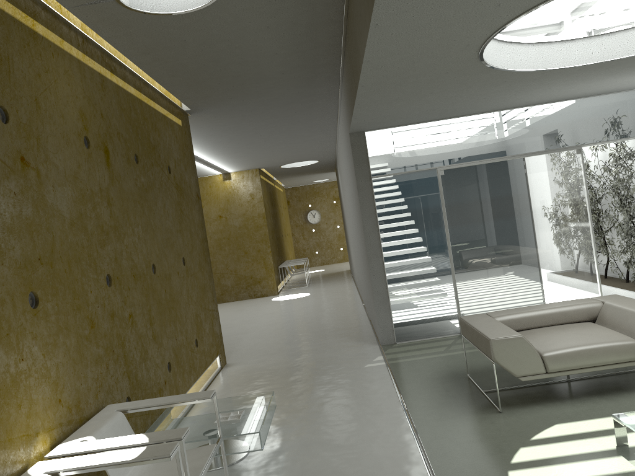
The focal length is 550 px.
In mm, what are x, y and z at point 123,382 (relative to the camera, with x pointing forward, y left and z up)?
(3941, 1389, -1038)

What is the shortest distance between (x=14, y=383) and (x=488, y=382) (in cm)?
381

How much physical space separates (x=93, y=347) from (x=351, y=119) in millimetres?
3612

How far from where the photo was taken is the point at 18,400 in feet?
8.82

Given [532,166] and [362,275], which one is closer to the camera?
[532,166]

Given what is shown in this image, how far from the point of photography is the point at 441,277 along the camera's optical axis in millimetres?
6903

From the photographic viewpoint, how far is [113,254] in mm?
4092

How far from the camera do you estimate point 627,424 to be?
321 centimetres

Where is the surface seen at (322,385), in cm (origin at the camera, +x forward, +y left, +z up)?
(561, -5, -150)

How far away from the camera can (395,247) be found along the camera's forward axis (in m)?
6.91

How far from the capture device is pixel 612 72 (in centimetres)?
552

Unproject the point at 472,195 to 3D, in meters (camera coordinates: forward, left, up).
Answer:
(6.83, -1.93, 0.53)

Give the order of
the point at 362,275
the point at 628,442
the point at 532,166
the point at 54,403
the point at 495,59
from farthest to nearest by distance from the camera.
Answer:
the point at 362,275
the point at 532,166
the point at 495,59
the point at 628,442
the point at 54,403

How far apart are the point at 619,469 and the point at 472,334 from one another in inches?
67.7

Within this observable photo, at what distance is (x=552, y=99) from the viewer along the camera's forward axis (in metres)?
6.63

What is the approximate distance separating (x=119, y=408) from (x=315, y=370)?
307cm

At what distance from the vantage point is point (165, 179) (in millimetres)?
5715

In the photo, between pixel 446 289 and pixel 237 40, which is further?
pixel 446 289

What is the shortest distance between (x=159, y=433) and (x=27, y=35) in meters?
2.46

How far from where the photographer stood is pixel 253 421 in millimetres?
3926

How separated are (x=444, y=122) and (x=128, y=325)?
14.9ft

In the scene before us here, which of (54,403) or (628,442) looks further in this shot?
(628,442)

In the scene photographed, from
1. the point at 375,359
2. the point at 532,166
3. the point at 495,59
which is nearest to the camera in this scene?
the point at 495,59
